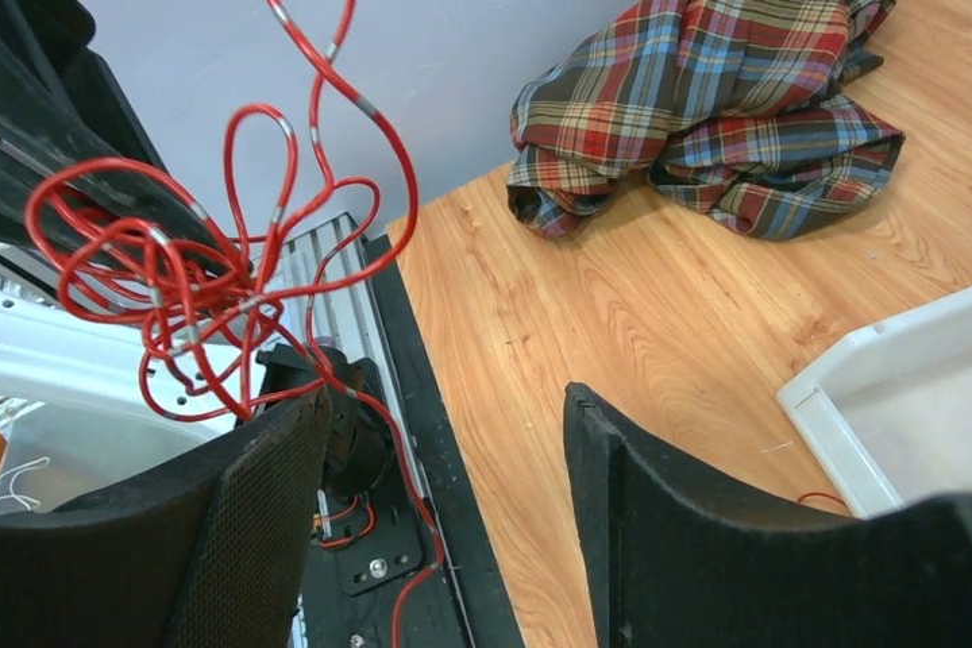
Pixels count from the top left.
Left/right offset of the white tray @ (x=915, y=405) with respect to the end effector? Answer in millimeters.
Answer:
Right: 300 millimeters
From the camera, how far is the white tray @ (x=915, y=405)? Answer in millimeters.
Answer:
380 millimeters
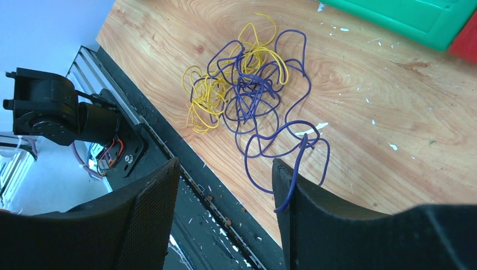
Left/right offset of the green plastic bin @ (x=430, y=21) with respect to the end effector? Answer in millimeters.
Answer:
Right: 143 millimeters
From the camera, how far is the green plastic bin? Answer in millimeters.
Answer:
170 millimeters
